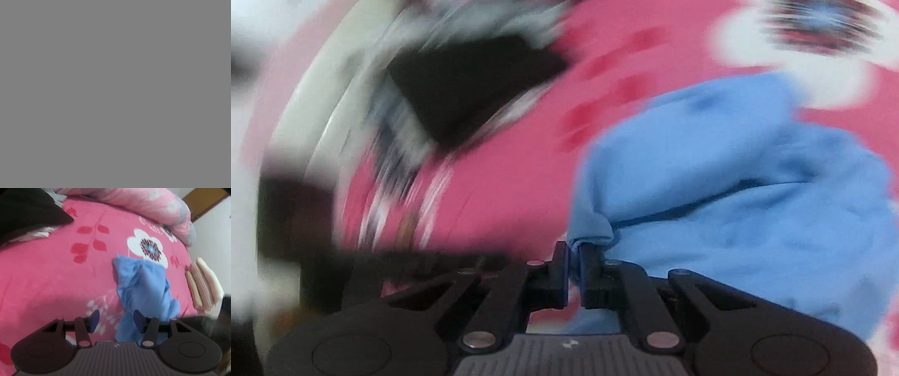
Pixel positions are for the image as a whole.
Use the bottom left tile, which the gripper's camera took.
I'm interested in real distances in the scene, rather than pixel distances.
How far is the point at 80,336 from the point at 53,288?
0.183 m

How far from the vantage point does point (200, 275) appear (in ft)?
1.598

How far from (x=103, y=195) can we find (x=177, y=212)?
0.514 metres

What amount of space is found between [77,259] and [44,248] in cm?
10.1

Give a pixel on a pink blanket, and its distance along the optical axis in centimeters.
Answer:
[50, 277], 21.2 centimeters

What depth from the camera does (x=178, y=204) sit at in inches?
19.03

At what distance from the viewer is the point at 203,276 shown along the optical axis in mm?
477

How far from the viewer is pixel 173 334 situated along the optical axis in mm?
64

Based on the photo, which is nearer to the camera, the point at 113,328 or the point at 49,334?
the point at 49,334

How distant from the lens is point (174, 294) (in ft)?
1.394

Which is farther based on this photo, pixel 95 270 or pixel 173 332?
pixel 95 270

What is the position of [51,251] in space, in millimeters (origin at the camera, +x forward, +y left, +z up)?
(235, 170, 88)

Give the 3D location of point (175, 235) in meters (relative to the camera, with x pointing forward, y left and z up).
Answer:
(0.762, -0.515, 0.433)

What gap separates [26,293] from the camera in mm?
170

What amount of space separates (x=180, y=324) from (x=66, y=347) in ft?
0.297

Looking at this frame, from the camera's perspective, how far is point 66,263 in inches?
9.67

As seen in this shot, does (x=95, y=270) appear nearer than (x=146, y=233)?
Yes

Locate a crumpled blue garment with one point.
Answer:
(144,292)

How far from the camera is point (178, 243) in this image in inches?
29.48

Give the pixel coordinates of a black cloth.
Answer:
[29, 212]
